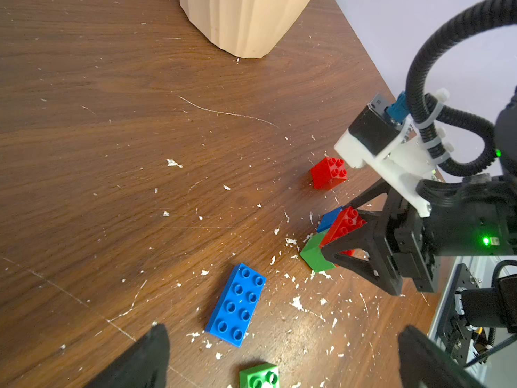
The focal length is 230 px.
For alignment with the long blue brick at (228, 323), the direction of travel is left.
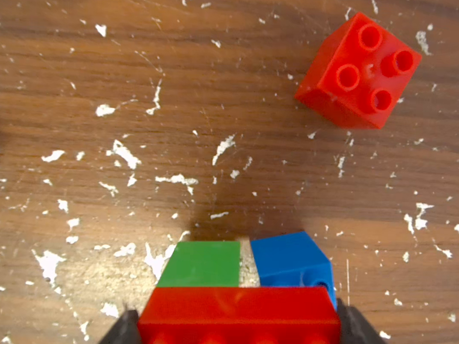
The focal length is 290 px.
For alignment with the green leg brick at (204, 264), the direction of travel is left.
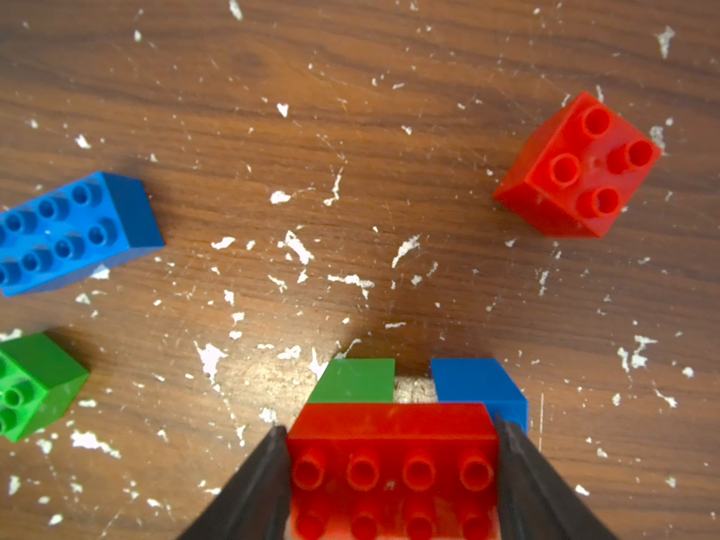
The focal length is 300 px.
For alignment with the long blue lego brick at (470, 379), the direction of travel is right.
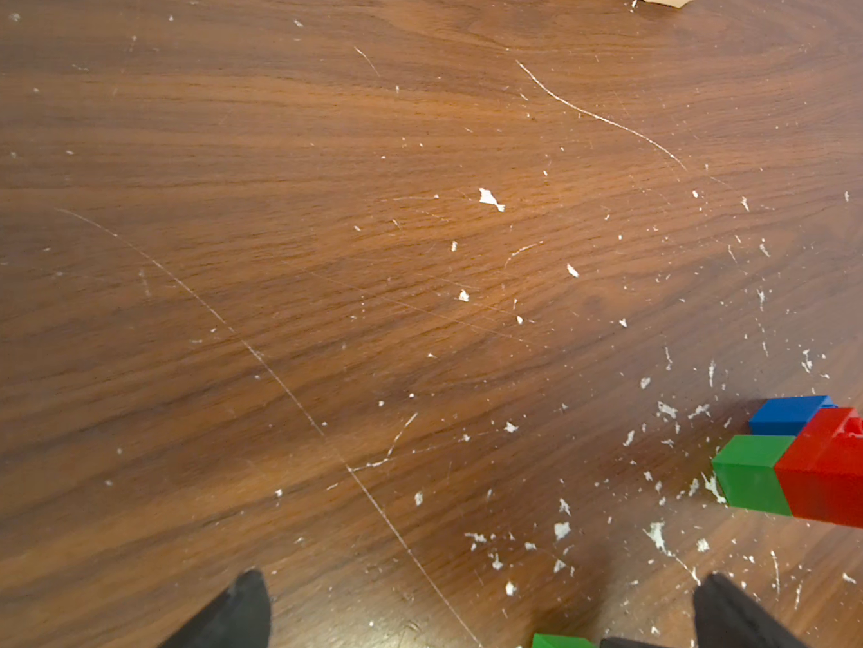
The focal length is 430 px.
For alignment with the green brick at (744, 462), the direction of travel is right.
